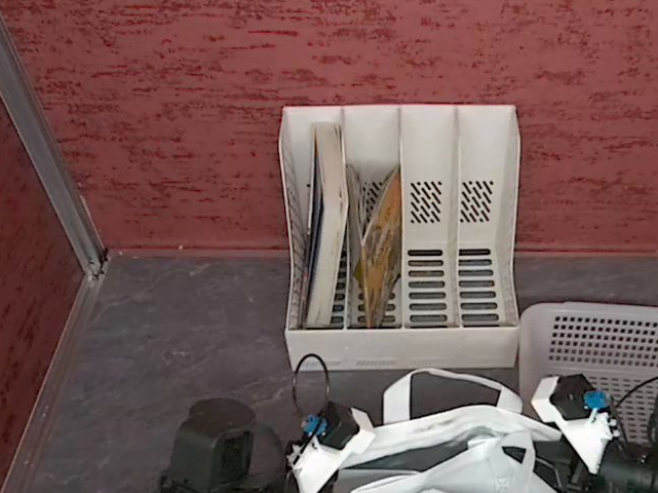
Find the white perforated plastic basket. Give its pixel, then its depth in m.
(628, 352), 1.058 m
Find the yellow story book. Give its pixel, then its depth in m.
(376, 206), 0.969 m
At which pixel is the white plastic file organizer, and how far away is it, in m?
(399, 222), 1.048 m
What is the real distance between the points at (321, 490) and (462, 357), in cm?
43.4
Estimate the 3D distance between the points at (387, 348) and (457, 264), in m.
0.212
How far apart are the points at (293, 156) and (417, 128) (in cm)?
18.9
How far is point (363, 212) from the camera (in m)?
0.970
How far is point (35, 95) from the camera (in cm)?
103.5
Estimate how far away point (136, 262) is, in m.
1.227
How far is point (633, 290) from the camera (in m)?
1.197
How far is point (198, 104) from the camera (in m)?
1.053
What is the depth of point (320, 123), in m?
1.052
